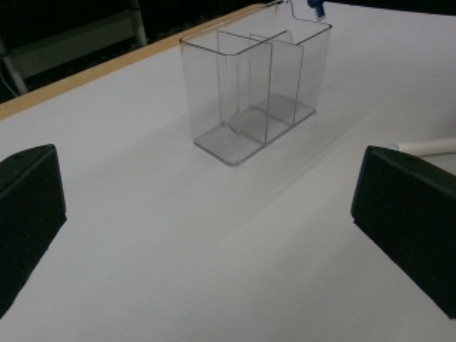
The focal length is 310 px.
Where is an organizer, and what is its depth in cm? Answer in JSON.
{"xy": [252, 59], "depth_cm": 22.4}
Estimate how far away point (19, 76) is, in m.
1.579
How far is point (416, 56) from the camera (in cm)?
39.1
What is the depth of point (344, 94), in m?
0.346
